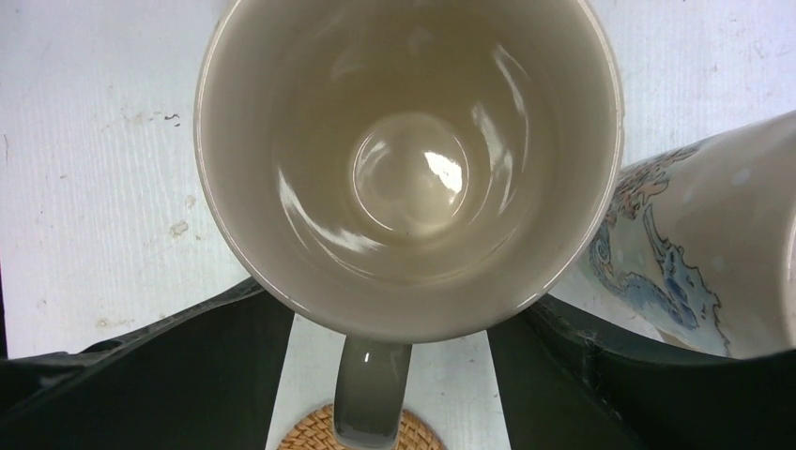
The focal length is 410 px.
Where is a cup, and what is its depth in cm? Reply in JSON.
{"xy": [407, 122], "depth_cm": 15.3}
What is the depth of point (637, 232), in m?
0.144
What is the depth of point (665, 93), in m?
0.214
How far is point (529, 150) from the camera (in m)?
0.115
